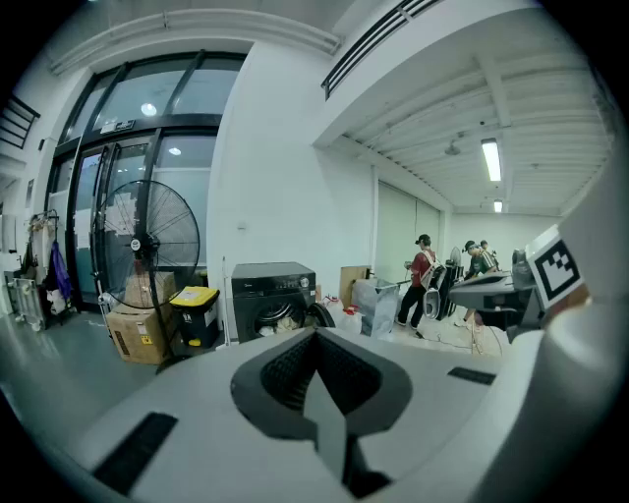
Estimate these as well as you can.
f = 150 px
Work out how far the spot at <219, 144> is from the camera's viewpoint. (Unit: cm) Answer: 127.2 centimetres
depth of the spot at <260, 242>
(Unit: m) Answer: 1.609 metres
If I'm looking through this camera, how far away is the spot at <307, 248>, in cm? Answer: 185.4 centimetres
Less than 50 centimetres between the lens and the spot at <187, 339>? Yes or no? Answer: No
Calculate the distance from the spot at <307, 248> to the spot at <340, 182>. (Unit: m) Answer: 1.064 metres
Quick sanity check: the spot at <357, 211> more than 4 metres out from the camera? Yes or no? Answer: No
